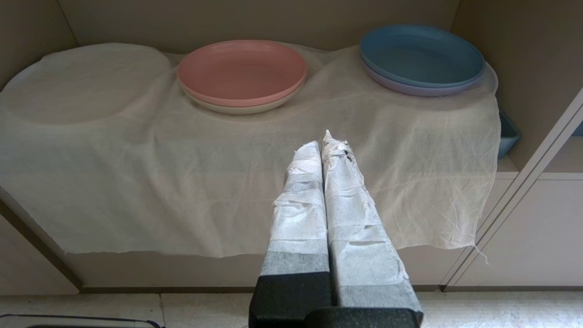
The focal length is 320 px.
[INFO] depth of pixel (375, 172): 43.5 centimeters
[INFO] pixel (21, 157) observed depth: 42.7 centimeters
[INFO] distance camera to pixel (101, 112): 43.7 centimeters
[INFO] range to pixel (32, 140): 41.8 centimeters
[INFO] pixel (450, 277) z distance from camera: 66.5 centimeters
